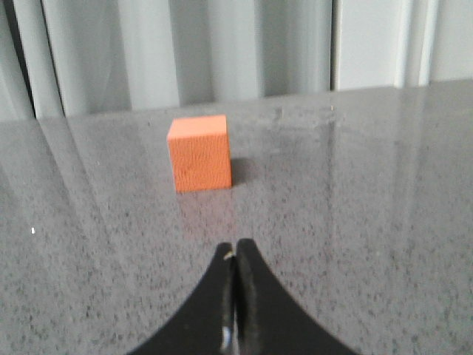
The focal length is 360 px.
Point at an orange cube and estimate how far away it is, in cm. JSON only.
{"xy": [197, 140], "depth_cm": 35.5}
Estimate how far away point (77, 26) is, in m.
0.654
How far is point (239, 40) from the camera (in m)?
0.680
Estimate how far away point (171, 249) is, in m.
0.285
